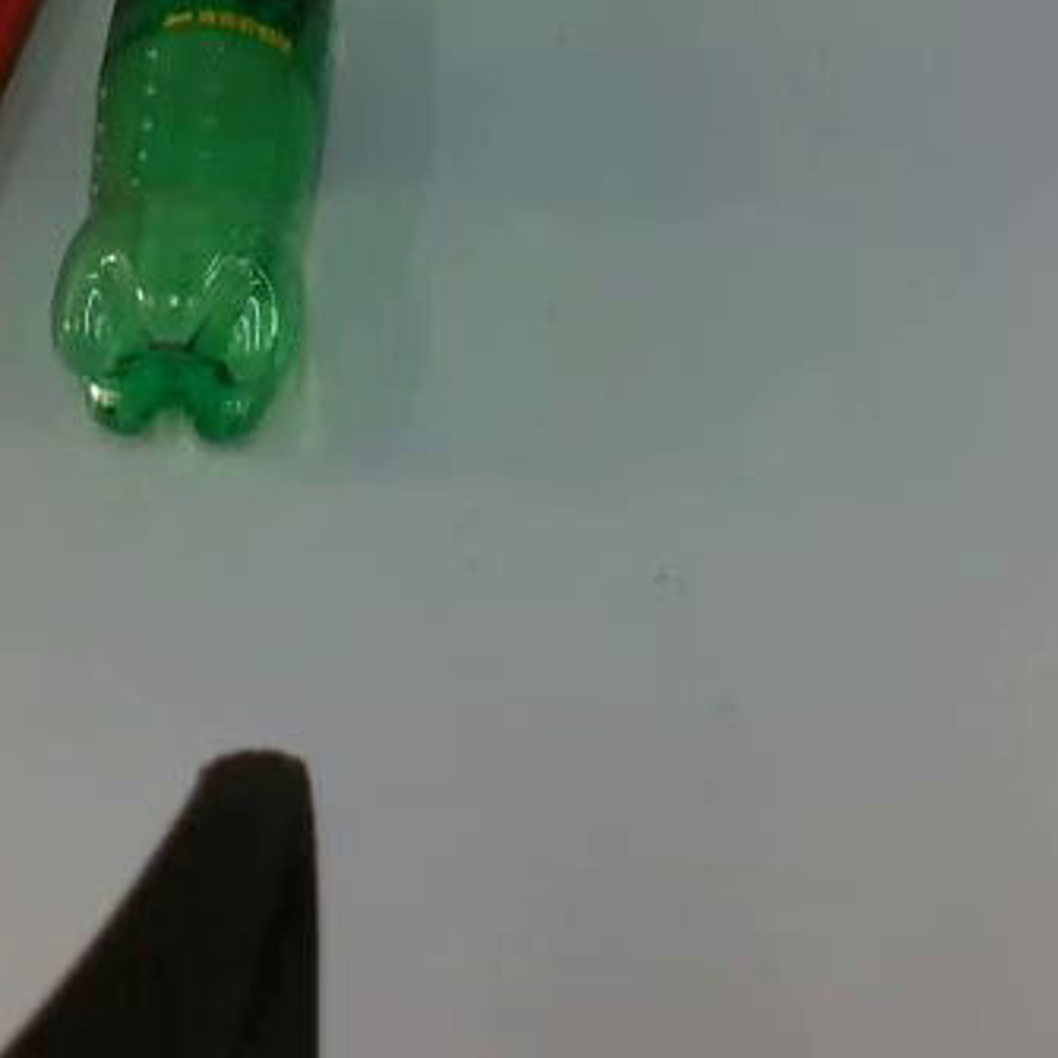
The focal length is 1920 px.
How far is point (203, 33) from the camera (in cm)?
50.6
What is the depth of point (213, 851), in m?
0.099
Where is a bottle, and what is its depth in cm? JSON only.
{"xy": [181, 282], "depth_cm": 46.2}
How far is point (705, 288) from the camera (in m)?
0.522
